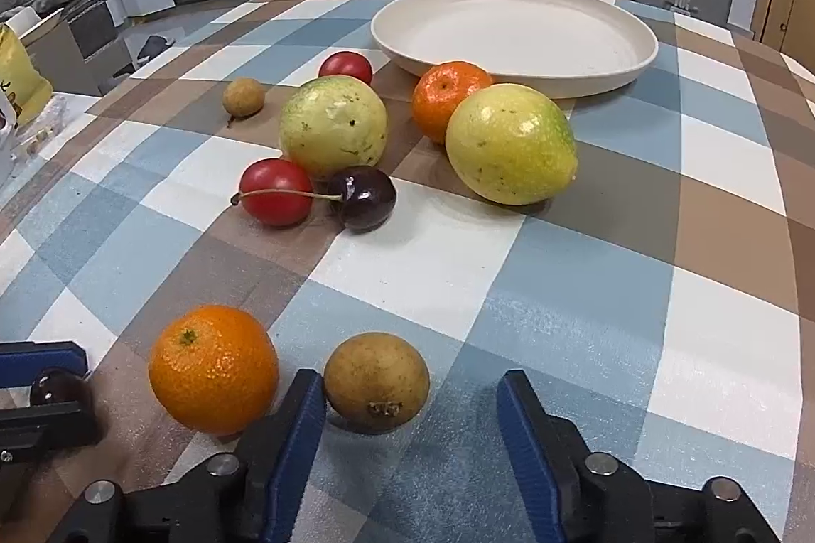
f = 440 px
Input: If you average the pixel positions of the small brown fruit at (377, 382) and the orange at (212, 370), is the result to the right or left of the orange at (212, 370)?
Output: Right.
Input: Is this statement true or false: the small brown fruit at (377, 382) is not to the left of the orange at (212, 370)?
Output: True.
